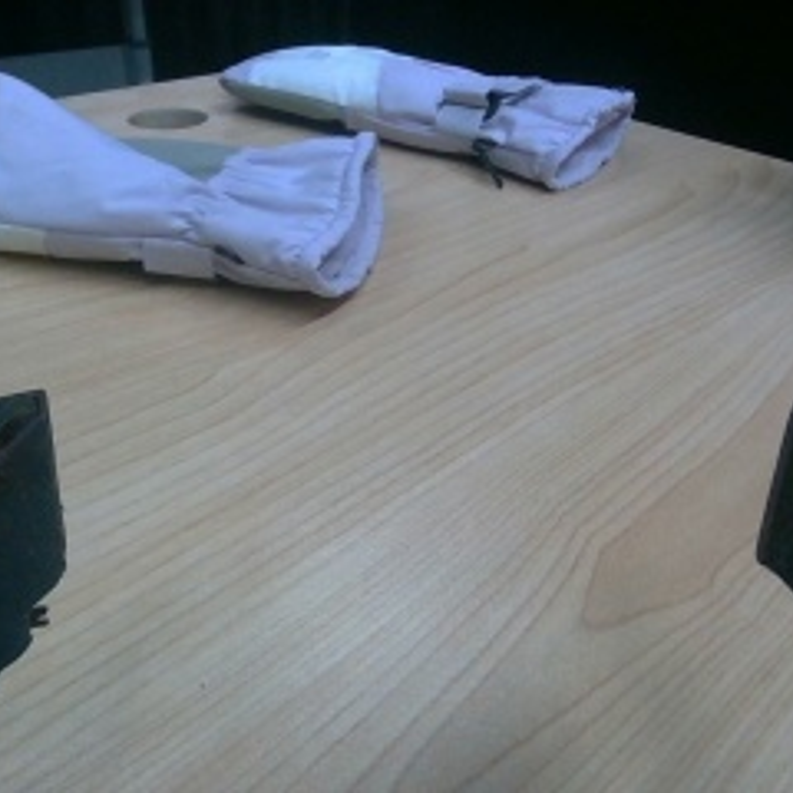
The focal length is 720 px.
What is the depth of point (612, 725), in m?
0.137
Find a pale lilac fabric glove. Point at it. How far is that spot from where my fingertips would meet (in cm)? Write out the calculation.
Where the fingertips would meet: at (404, 444), depth ≈ 11.4 cm
Pale lilac fabric glove: at (540, 127), depth ≈ 36.3 cm
Forward = object depth − fingertip depth = 36.3 − 11.4 = 24.9 cm
Right of the fingertips ≈ 9.0 cm
Down from the fingertips ≈ -14.5 cm
Total distance = √(forward² + right² + down²) = √(24.9² + 9.0² + (-14.5)²) = 30.2 cm
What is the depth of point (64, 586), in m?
0.159
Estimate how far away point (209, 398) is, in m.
0.218
